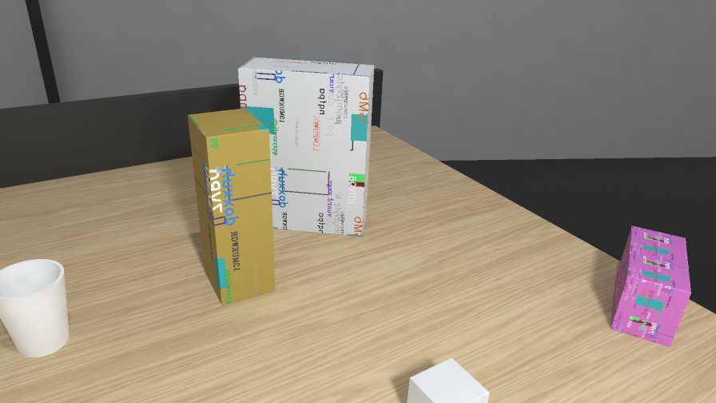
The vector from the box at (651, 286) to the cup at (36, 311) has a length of 60.5 centimeters.
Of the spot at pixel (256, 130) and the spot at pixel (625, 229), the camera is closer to the spot at pixel (256, 130).
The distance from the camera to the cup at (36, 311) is 49.9 centimeters.
